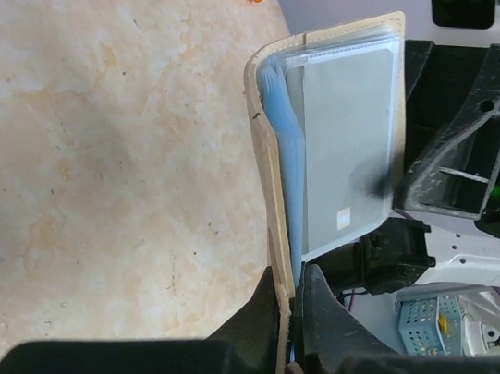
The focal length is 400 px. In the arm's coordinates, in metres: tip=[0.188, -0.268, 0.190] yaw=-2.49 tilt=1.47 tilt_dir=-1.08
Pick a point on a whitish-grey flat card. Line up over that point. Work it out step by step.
Whitish-grey flat card: pixel (349, 139)
Going straight down, the gripper lands at: (34, 332)
Error right in the picture ≈ 0.010 m
Error up in the picture ≈ 0.062 m
Picture right, in the arm's axes = (cos(yaw), sin(yaw)) = (cos(-2.49), sin(-2.49)) = (-0.795, -0.606)
Picture up, in the arm's axes = (-sin(yaw), cos(yaw)) = (0.606, -0.795)
Move = error right * picture right + error up * picture up = 0.010 * (-0.795, -0.606) + 0.062 * (0.606, -0.795) = (0.030, -0.055) m
Target = tip + move = (0.188, -0.268) + (0.030, -0.055) = (0.218, -0.323) m
Length of the move = sqrt(0.030^2 + (-0.055)^2) = 0.063 m
Lined up before moving (within 0.02 m)? 0.063 >= 0.02, so no
